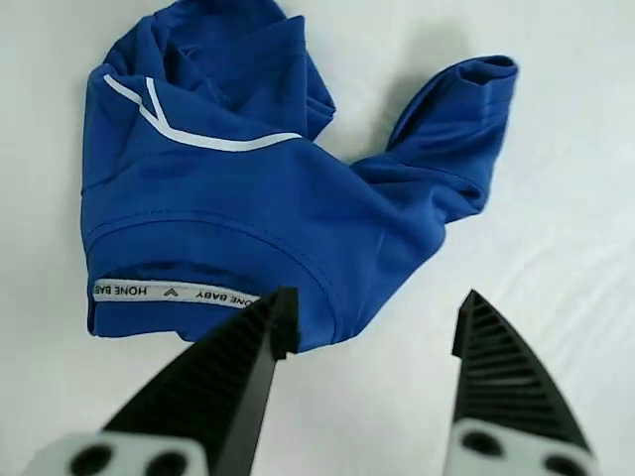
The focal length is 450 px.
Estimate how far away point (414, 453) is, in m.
0.234
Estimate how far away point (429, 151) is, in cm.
19.3
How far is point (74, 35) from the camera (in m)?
0.223
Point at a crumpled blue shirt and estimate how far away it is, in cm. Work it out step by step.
Pixel: (259, 188)
Edge pixels: (83, 161), (490, 190)
Apparent size = sqrt((490 - 83)^2 + (190 - 161)^2) = 408 px
True size: about 18.0 cm
Depth = focal length * true size / apparent size = 450 * 18.0 / 408 = 19.9 cm
